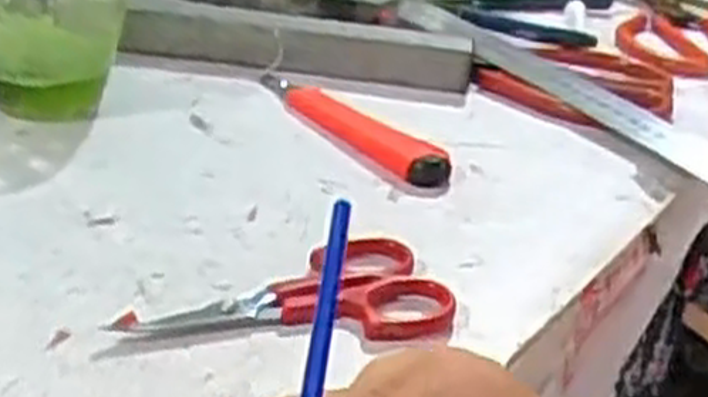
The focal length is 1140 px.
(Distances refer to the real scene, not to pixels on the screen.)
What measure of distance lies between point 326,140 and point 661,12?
13.28 inches

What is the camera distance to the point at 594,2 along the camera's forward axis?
0.79 metres

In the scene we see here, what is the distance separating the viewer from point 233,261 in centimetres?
44.8

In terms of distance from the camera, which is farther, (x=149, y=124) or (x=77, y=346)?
(x=149, y=124)

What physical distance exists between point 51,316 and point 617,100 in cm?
32.7

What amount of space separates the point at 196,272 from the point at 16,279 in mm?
66

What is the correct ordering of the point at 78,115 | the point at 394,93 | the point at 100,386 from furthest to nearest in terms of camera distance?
1. the point at 394,93
2. the point at 78,115
3. the point at 100,386

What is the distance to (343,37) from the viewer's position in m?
0.63

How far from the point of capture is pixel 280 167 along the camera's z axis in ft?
1.72

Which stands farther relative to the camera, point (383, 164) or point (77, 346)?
point (383, 164)

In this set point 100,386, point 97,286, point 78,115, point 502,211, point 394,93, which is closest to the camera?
point 100,386

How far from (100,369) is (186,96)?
0.25 meters

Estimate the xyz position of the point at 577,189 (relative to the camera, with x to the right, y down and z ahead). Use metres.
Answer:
(0.106, -0.004, 0.540)

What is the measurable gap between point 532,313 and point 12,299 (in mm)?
191

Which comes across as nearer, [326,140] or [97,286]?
[97,286]

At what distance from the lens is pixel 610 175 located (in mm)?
550

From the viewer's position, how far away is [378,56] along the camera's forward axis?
2.034ft

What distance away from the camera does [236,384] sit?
0.38 meters

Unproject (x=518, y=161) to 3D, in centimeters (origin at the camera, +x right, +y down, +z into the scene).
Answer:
(8.1, -1.8, 56.0)

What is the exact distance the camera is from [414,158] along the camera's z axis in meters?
0.52

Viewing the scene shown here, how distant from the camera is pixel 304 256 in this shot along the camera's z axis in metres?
0.46

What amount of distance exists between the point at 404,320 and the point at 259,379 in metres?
0.06

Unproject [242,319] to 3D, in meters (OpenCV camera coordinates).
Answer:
(-0.039, 0.042, 0.403)
